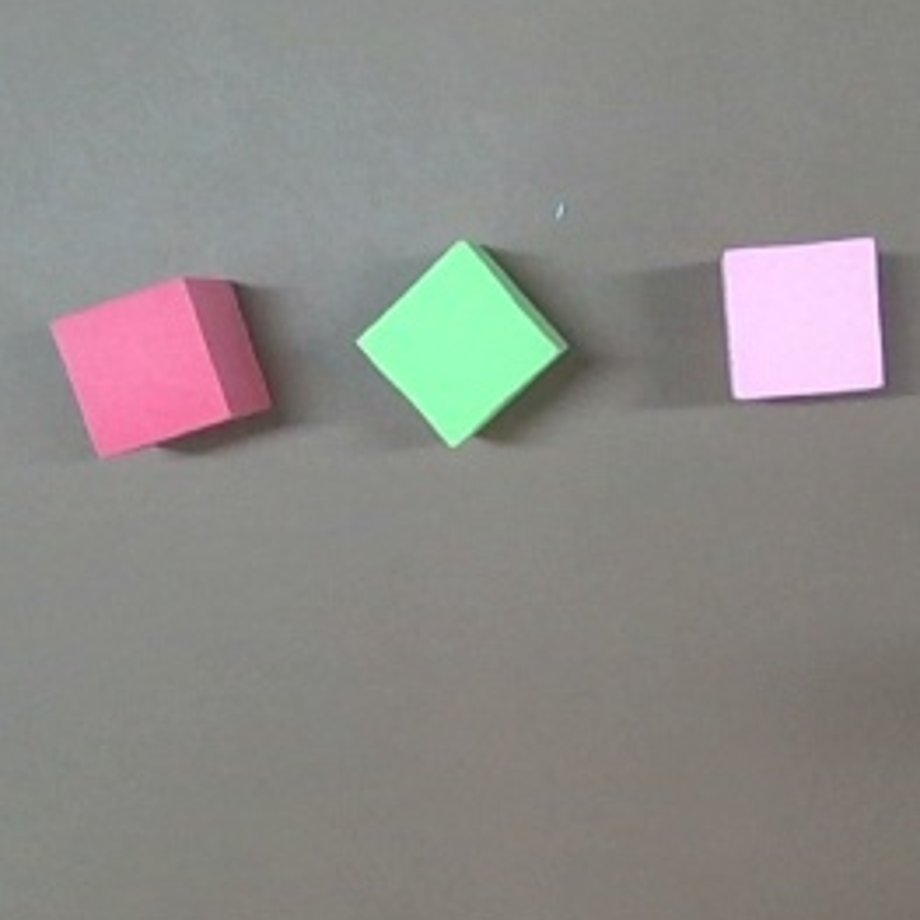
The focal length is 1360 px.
Q: The red cube near (x=162, y=362) is where the green cube near (x=463, y=341) has to end up. Which way does it move, left or right?
[a] right
[b] left
A: [b]
Q: Looking at the gripper camera image, is the green cube near (x=463, y=341) wider than 3 cm?
[a] No
[b] Yes
A: [b]
Q: Is the red cube near (x=162, y=362) narrow enough for fingers limited to a 6 cm opening?
[a] No
[b] Yes
A: [a]
